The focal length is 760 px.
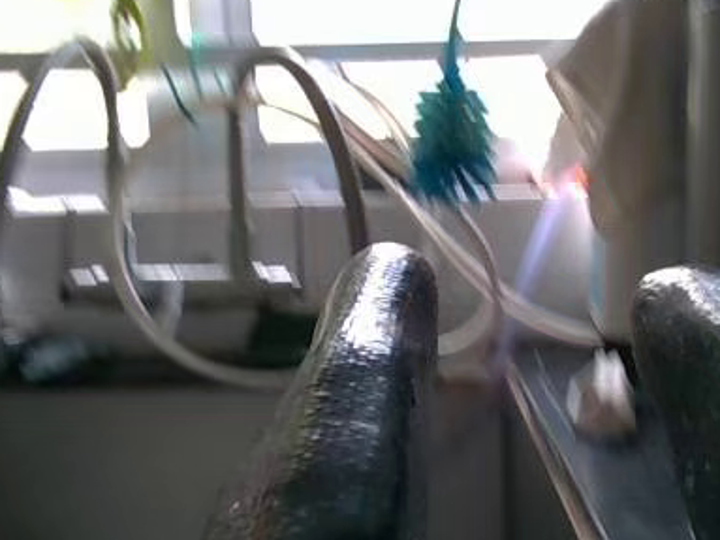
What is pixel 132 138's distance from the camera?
2.008ft

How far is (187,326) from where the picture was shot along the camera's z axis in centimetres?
61.4

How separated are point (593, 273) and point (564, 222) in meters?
0.09

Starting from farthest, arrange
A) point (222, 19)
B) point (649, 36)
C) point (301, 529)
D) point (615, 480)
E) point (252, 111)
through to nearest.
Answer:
point (222, 19) → point (252, 111) → point (649, 36) → point (615, 480) → point (301, 529)

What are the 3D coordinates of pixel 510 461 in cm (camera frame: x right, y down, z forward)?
(10.5, 13.4, 51.2)

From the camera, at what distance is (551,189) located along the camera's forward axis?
0.60 metres

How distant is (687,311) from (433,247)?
1.641 ft

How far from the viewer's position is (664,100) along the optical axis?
1.503 ft

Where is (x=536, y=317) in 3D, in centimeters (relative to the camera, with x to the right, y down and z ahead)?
(13.3, 3.5, 55.1)

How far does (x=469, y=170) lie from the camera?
46.8 centimetres

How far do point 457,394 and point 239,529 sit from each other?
0.52m

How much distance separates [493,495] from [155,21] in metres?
0.46

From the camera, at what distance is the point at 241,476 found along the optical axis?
6.2 cm

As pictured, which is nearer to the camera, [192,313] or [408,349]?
[408,349]

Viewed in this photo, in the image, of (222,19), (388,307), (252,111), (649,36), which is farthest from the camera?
(222,19)

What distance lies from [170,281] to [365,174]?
0.17m

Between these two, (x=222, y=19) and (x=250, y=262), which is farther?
(x=222, y=19)

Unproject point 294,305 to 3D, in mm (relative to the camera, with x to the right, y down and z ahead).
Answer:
(-52, 29, 620)

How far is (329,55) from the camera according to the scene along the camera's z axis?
65.2cm

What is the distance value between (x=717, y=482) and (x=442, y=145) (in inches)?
16.41

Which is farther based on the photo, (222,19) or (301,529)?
(222,19)

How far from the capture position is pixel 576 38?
0.50 metres

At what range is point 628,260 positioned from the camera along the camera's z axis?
18.91 inches
